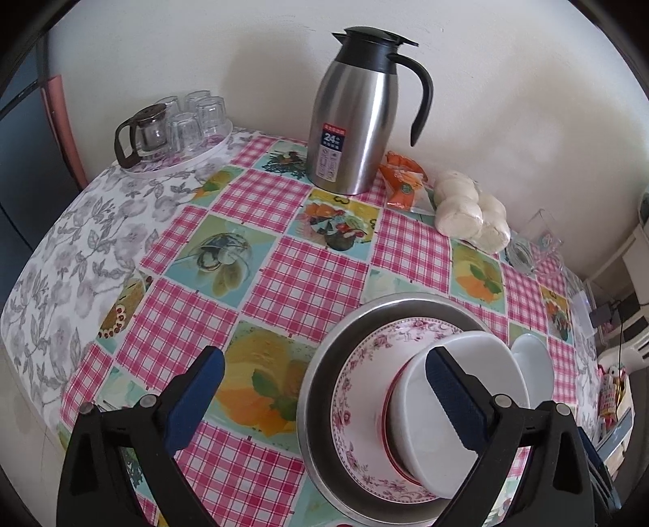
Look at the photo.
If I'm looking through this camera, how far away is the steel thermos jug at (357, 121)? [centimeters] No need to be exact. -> 29
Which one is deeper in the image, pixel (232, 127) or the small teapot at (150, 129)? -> pixel (232, 127)
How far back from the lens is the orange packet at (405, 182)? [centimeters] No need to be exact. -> 37
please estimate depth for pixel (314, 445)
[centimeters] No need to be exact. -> 16
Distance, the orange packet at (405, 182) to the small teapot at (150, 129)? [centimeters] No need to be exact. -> 50
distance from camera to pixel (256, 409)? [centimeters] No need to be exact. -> 21
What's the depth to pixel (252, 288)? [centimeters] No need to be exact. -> 28
